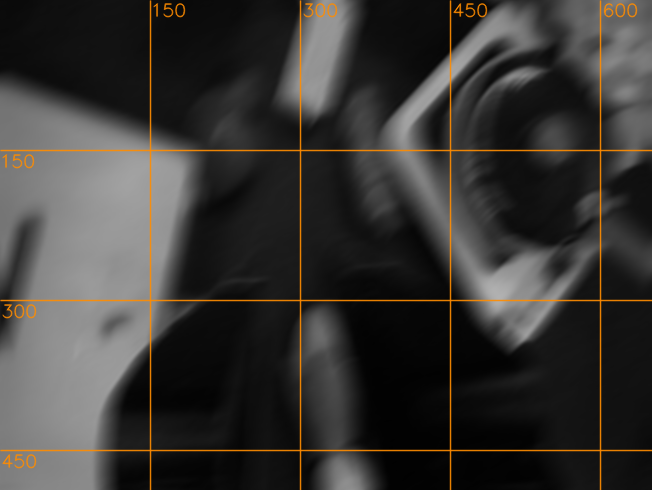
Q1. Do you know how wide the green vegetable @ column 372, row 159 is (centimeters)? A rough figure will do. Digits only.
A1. 3

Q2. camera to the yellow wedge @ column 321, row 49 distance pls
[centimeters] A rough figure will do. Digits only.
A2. 33

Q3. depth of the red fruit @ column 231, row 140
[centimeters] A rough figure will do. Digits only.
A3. 30

